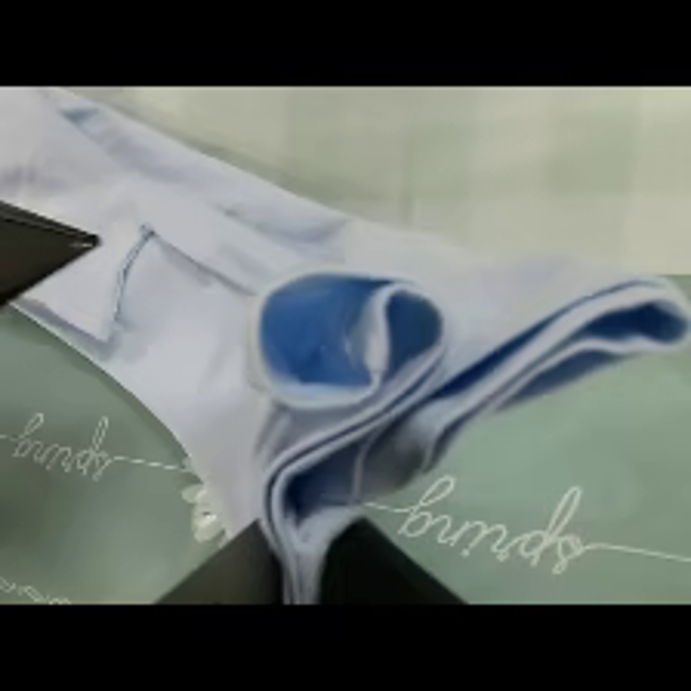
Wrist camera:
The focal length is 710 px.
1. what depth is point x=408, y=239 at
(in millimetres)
399 millimetres
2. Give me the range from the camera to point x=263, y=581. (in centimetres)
14.3 centimetres
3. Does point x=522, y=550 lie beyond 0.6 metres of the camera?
No
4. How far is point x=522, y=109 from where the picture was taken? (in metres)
0.372 metres
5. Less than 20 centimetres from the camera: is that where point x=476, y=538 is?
No
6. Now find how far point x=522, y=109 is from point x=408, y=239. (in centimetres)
8.8 centimetres
